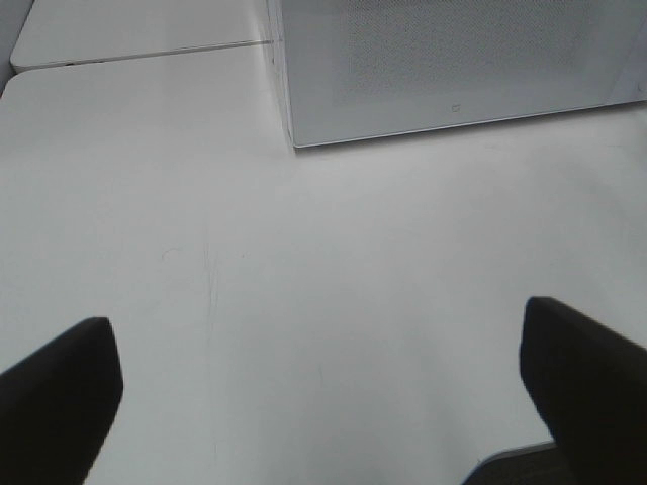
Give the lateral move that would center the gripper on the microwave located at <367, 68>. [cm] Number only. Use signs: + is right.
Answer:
4.8
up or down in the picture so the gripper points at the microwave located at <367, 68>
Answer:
up
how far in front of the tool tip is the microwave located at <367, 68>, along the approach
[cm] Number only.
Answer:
37.9
